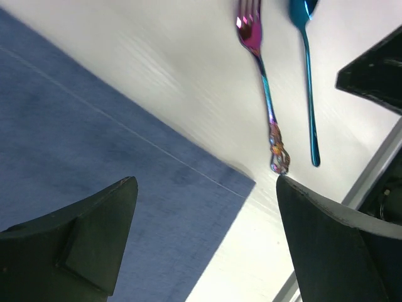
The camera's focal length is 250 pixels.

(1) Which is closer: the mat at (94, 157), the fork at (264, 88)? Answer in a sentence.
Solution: The mat is the nearer one.
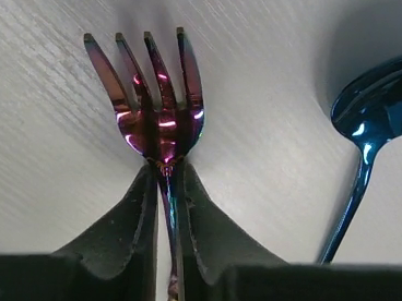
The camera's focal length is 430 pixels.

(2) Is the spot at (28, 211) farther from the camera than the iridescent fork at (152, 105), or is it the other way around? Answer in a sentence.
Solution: The spot at (28, 211) is farther.
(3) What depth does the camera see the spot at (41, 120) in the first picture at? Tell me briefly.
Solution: 171mm or so.
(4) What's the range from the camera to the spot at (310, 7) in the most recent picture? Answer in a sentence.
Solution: I'd say 107mm.
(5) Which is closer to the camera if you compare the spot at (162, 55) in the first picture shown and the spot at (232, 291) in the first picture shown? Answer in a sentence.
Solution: The spot at (162, 55) in the first picture shown is in front.
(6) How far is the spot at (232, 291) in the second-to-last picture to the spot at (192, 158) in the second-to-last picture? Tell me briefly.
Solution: Roughly 180mm in a straight line.
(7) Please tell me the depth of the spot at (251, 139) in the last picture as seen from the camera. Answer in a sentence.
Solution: It's 140mm away.
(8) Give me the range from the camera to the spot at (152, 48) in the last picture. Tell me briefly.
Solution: About 109mm.
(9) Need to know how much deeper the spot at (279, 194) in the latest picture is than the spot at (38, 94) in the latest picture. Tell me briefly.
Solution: Something like 40mm.
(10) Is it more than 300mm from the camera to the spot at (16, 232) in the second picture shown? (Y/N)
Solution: N.
